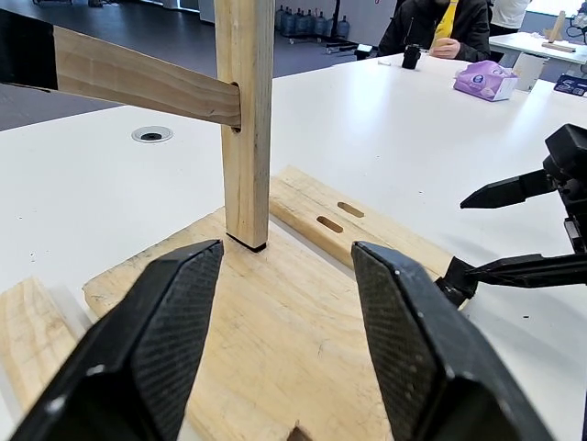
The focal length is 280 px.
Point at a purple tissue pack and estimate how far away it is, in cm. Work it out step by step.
Location: (487, 79)
Opposite edges: (461, 71), (514, 89)
Size in the image = √((514 - 461)² + (89 - 71)²) = 56 px
Real size ≈ 14.6 cm
Distance = focal length × real size / size in the image = 280 × 14.6 / 56 = 73.0 cm
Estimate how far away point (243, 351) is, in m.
0.171
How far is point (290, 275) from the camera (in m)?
0.221
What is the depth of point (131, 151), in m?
0.400
